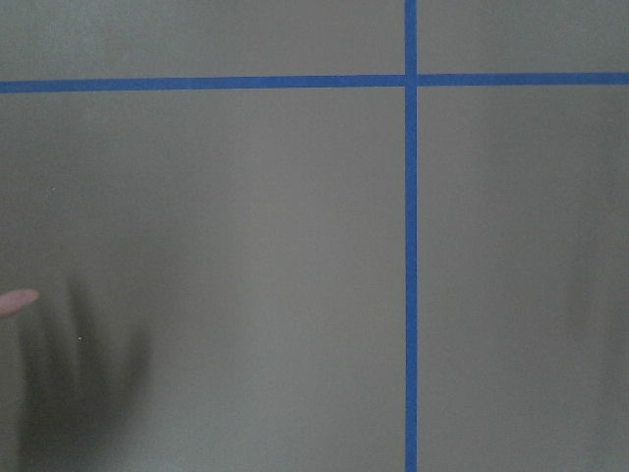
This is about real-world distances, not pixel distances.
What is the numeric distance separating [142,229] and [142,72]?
0.133 meters

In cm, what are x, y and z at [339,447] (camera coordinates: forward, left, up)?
(39.6, -2.1, -18.1)

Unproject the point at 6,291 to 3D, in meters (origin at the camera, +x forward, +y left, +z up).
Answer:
(0.394, 0.267, -0.046)

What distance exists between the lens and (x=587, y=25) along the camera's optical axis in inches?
14.87

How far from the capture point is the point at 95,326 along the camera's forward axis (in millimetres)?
395

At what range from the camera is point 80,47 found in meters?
0.385

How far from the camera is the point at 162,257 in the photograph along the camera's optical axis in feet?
1.284

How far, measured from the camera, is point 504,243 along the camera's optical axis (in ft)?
1.267

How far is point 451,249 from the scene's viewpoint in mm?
387

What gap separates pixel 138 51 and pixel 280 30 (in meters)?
0.121

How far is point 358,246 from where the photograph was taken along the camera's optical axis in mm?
388

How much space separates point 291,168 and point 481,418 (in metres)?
0.269

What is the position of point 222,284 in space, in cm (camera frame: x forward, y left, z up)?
(39.1, 7.9, -3.9)

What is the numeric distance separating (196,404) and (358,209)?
0.718 ft

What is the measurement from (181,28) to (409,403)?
0.373 metres

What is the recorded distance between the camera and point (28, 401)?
1.308 feet

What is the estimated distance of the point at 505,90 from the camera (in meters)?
0.381

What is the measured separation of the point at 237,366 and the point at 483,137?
285 millimetres
